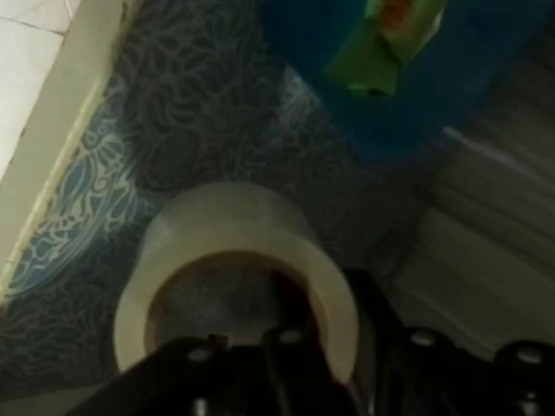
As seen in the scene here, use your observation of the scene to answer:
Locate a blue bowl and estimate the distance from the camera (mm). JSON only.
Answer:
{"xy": [319, 34], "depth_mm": 183}

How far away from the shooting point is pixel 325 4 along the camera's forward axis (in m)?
0.180

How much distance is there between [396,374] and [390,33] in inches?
3.65

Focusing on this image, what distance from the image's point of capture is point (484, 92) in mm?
254

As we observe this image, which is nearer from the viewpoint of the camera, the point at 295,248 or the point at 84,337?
the point at 295,248

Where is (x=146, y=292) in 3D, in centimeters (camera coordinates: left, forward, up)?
(3.2, 15.1, -2.0)

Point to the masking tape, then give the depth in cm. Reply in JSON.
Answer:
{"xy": [241, 208], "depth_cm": 16.1}

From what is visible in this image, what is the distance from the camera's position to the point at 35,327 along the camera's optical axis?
0.225 meters

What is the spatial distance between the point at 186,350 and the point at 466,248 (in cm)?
32.5

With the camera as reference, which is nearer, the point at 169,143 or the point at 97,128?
the point at 97,128

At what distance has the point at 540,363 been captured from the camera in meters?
0.122

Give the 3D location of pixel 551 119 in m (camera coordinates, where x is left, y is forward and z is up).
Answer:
(-0.112, 0.284, 0.036)

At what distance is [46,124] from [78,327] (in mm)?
90

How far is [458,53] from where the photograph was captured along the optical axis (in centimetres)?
23.4

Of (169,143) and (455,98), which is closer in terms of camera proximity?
(169,143)

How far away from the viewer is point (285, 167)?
285 mm

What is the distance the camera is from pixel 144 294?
0.497 ft

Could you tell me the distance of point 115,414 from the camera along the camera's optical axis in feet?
0.321

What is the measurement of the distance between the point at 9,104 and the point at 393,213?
0.388 meters
